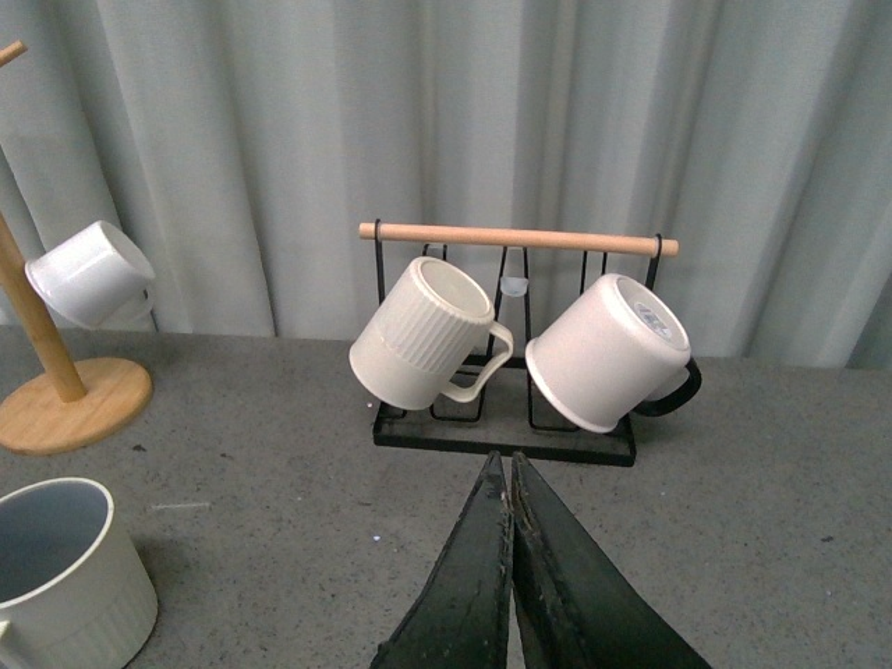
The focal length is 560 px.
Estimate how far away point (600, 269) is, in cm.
48.3
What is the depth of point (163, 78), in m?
0.469
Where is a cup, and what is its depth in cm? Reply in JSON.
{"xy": [435, 314], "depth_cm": 39.2}
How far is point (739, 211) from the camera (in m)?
0.533
